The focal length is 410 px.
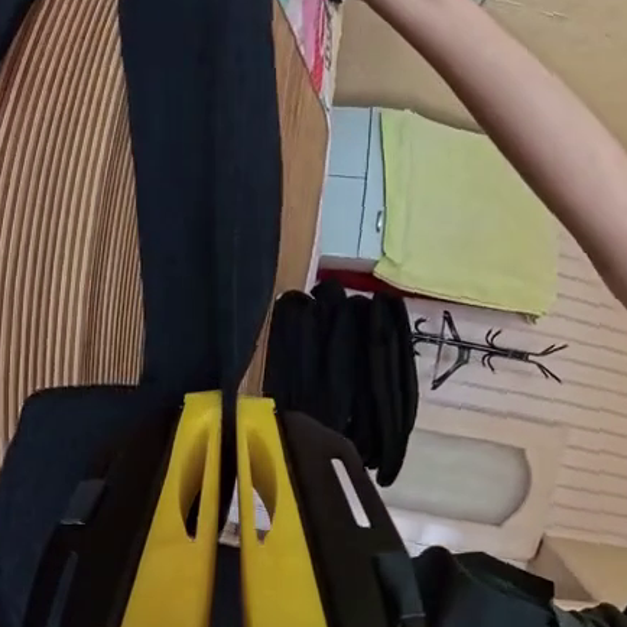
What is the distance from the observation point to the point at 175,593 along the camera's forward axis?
57 mm

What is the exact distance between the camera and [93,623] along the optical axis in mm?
47

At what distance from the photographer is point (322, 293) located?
84.2cm

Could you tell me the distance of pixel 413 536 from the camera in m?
1.916

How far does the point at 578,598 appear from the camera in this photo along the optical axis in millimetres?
1301

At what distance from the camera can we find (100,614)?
4.9 centimetres
